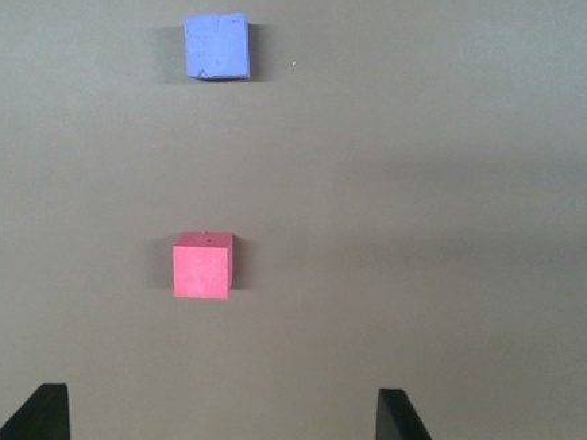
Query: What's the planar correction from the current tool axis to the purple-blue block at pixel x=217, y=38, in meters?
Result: Move 0.029 m to the left and 0.211 m up.
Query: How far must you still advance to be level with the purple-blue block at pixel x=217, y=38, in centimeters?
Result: That'd be 37.3 cm.
